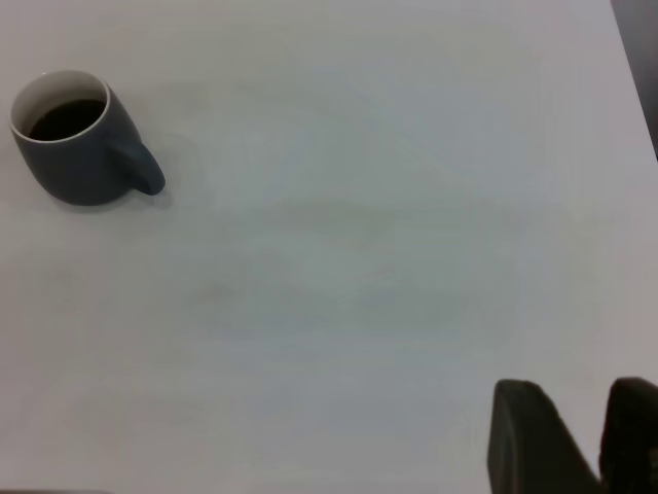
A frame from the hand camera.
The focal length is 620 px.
Operator: Set the gripper width for the cup: how wide is it?
Robot: About 9.6 centimetres, judging by the image.
Operator: What depth would a depth sensor at the camera report for the cup?
Robot: Close to 52.2 centimetres.
